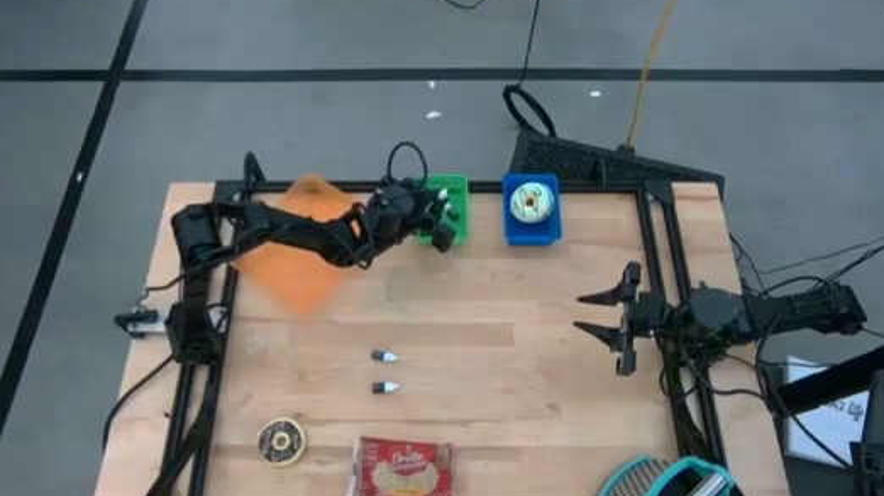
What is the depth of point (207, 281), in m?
0.807
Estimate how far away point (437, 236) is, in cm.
98.5
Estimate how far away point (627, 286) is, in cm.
87.2
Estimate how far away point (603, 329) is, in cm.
85.6
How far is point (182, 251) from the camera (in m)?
0.712
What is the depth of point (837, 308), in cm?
86.0
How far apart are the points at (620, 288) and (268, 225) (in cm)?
55.1
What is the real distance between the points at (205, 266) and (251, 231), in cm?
7.7
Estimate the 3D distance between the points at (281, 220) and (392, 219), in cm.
17.8
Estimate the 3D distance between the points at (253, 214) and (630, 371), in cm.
60.2
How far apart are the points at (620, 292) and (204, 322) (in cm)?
68.6
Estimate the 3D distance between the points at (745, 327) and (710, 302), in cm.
10.8
